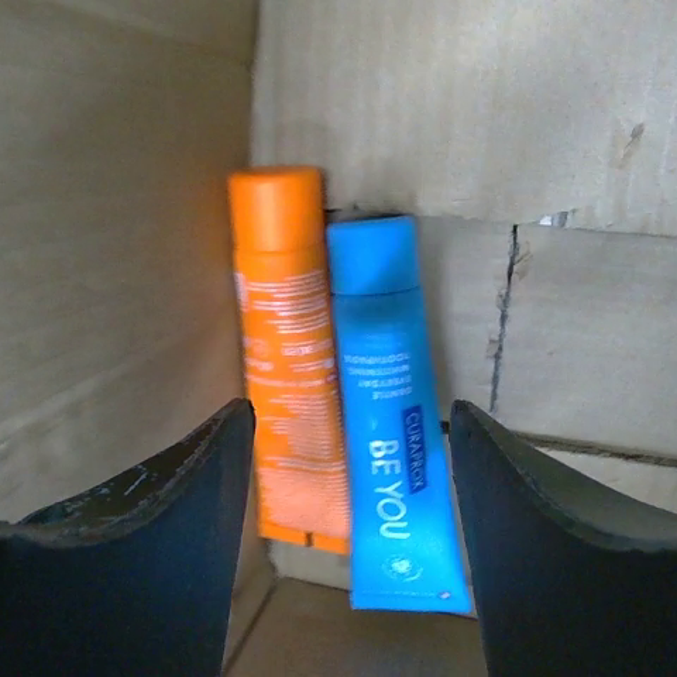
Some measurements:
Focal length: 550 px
A lid slides in horizontally and hides the blue tube @ <409, 471> only after hiding the orange plastic tube @ <275, 200>. From which side of the image does it enter: left or right?
left
If the image were mirrored left-to-right, which side would the blue tube @ <409, 471> be on relative to the orange plastic tube @ <275, 200>, left or right?
left
